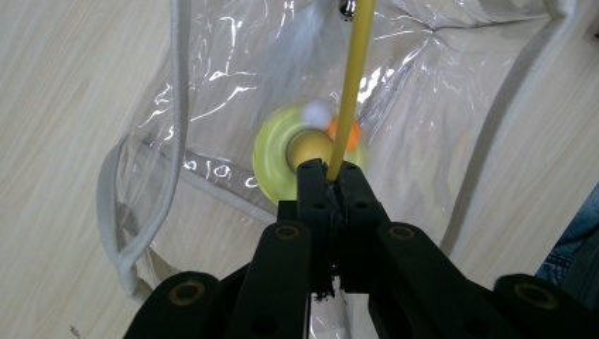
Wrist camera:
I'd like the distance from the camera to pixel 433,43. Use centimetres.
~29.4cm.
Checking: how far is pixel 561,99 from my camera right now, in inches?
~12.0in.
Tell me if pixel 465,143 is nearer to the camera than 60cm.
Yes.
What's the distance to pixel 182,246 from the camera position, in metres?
~0.309m.
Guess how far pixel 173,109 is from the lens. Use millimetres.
~294mm.
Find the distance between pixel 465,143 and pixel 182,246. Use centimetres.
~30.2cm.
